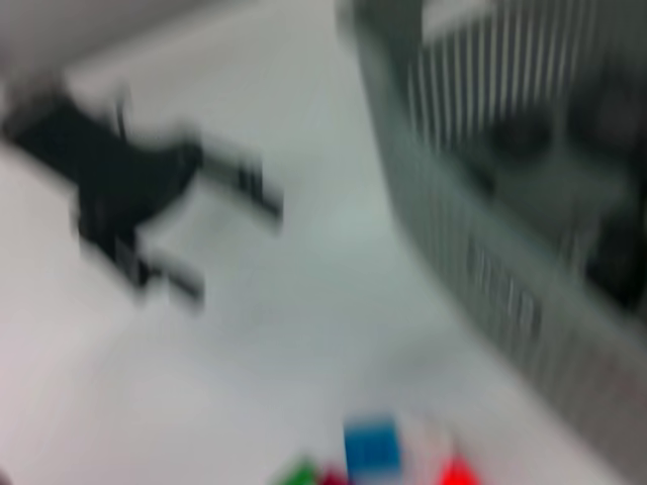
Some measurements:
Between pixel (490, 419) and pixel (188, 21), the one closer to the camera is pixel (490, 419).
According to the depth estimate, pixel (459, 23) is four hundred thirteen millimetres from the camera.
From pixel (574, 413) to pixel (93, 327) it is three hundred thirty-five millimetres.
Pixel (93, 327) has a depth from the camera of four hundred sixty-one millimetres.
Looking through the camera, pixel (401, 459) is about three hundred sixty-four millimetres away.
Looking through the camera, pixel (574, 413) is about three hundred twenty-nine millimetres away.
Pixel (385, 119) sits three hundred thirty millimetres from the camera.
